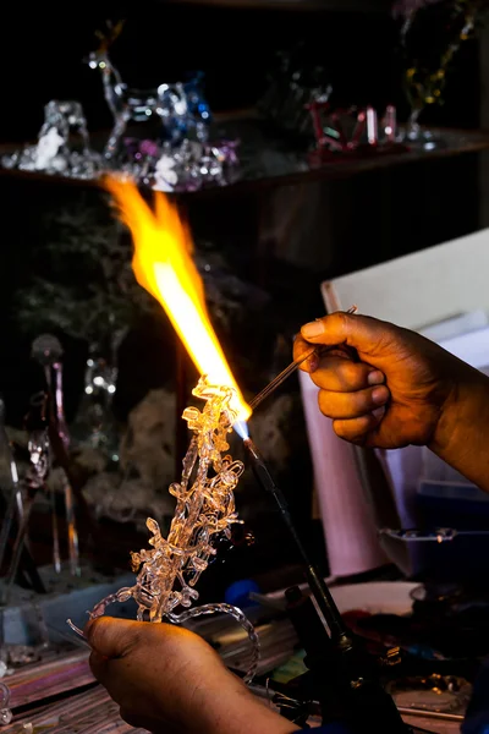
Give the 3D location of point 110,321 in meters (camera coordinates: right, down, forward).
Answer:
(-0.39, -0.13, 3.23)

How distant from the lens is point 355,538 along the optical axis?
7.22 feet

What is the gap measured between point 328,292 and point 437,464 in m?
0.64

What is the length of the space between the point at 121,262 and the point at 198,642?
2049 mm

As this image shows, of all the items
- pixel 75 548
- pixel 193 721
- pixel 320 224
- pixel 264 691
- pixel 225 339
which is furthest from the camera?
pixel 320 224

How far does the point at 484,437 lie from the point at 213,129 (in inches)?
83.1

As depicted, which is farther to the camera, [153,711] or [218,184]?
[218,184]

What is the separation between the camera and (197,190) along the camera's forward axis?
249 cm

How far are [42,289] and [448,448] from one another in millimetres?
1864

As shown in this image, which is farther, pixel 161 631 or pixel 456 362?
pixel 456 362

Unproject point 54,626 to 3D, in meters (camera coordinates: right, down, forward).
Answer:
(-0.33, 0.45, 1.90)

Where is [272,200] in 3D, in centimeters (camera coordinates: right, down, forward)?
(8, -49, 323)

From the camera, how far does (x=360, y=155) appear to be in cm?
313

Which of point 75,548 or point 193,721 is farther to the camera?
point 75,548

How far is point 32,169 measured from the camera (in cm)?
286

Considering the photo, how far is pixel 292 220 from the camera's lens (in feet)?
11.0

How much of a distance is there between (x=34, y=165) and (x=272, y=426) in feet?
3.08

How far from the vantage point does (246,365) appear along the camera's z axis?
3.03m

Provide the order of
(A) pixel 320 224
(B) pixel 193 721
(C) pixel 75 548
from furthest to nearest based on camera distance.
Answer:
(A) pixel 320 224 → (C) pixel 75 548 → (B) pixel 193 721

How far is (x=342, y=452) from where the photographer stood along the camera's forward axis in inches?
87.3

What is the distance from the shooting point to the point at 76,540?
7.81 ft

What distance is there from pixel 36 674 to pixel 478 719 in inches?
28.8

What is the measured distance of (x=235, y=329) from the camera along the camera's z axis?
9.92 ft
